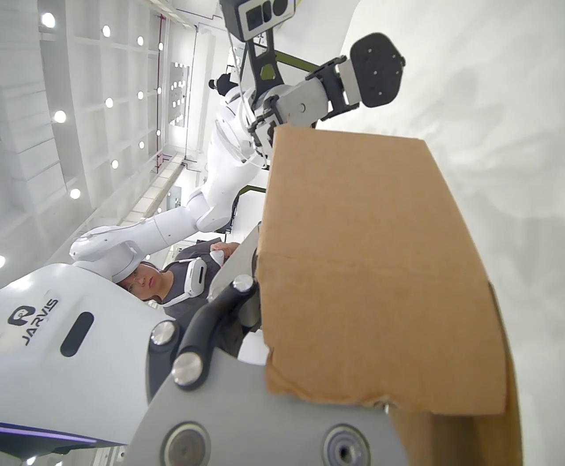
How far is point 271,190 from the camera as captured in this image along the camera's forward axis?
85 millimetres

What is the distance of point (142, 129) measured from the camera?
243.75 inches

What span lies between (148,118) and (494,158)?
796.3 centimetres

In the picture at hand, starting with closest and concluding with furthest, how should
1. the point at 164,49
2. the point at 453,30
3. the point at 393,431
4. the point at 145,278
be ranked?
the point at 393,431 < the point at 453,30 < the point at 145,278 < the point at 164,49

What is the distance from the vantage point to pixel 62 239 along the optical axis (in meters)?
4.209

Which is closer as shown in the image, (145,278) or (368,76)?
(368,76)

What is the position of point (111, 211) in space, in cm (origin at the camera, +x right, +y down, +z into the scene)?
(-426.6, -28.2, 534.3)

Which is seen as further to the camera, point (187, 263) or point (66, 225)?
point (66, 225)

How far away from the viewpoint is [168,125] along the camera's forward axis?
677.1cm

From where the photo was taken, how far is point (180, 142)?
6.924 metres

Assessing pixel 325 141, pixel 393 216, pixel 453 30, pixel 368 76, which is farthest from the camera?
pixel 453 30

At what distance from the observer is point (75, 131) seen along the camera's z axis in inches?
163.83

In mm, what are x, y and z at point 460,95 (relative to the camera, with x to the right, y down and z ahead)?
(224, -152, 230)

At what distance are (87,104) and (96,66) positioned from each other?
86.5 cm

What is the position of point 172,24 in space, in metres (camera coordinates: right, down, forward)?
(-2.970, -5.771, 5.749)

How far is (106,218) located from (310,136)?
669.6 centimetres

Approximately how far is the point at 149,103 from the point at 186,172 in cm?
231.7

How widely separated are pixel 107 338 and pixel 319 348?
0.420 meters

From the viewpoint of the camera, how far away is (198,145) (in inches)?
273.78

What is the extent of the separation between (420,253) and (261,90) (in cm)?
27.0

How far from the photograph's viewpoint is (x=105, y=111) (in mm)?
4826

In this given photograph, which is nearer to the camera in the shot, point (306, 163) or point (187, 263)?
point (306, 163)

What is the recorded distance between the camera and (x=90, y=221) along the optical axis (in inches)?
189.88
